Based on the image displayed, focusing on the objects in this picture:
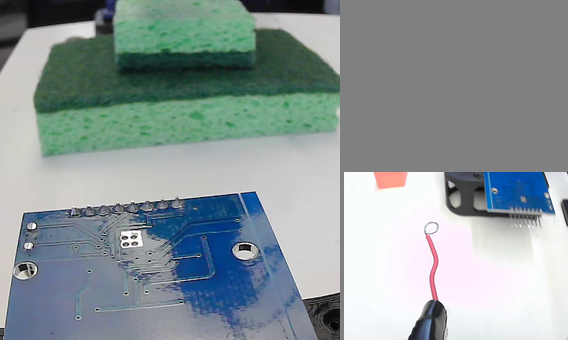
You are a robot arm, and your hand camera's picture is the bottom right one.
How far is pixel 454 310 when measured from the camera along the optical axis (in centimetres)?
29.9

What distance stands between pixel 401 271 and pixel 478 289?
10.6 cm

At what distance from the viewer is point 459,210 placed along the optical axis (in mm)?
361

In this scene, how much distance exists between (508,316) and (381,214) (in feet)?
0.823

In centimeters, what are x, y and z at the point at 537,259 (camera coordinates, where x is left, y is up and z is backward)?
(-10.9, -0.4, -33.8)

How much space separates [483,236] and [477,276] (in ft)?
0.210

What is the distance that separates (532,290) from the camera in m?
0.315

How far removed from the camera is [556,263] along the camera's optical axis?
33.6 cm

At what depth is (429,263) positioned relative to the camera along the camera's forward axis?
0.329 m

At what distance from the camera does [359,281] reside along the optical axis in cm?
31.2

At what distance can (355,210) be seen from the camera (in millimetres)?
373

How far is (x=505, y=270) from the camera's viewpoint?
328 millimetres

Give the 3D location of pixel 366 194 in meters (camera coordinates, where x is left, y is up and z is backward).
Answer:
(0.174, 0.113, -0.391)

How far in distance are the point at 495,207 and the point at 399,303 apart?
171mm

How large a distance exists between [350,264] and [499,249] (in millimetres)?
223

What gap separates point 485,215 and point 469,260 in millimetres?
82

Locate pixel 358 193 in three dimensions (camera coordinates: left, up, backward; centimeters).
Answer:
(19.3, 11.7, -39.2)

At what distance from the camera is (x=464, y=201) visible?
33.9cm
